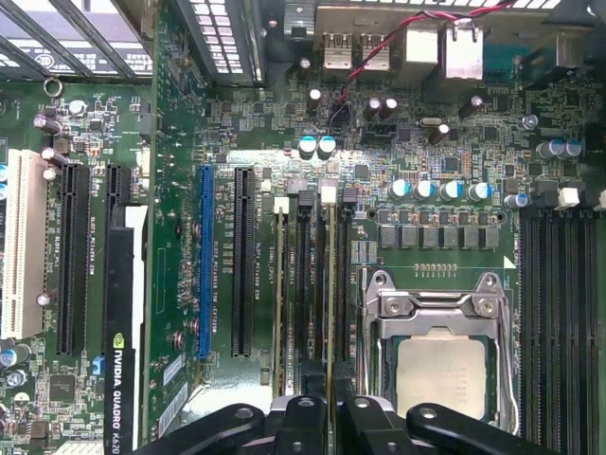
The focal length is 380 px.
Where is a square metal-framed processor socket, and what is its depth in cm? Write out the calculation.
Location: (440, 364)
Edges: (360, 350), (511, 352)
Span in the image = √((511 - 360)² + (352 - 350)²) = 151 px
Actual span ≈ 7.6 cm
Depth = focal length · actual span / span in the image = 380 · 7.6 / 151 = 19.1 cm
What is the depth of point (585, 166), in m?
0.19
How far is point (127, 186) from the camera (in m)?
0.18
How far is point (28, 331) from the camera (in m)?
0.17
